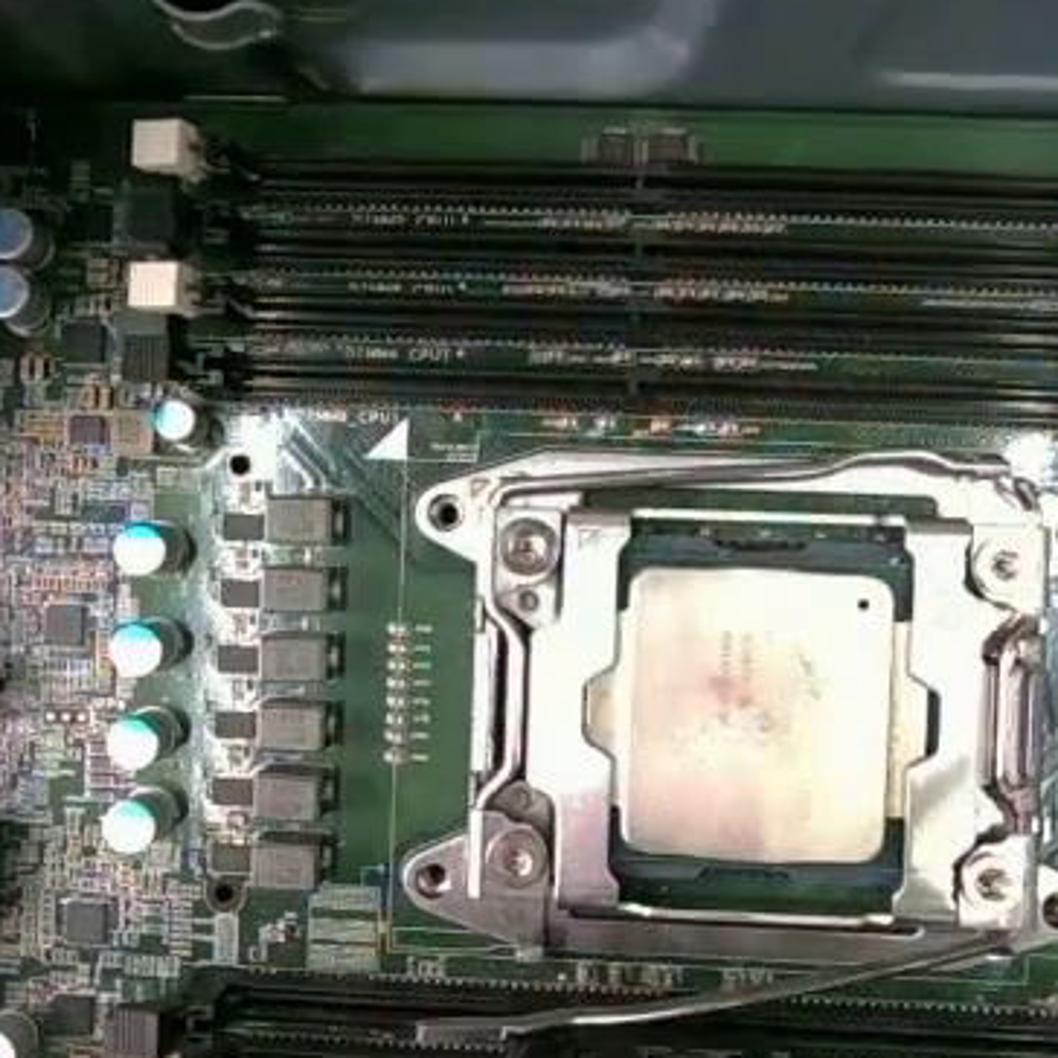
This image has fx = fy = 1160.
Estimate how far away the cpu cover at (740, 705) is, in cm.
16.9
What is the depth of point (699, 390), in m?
0.173
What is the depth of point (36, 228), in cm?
17.3
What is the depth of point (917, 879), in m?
0.166
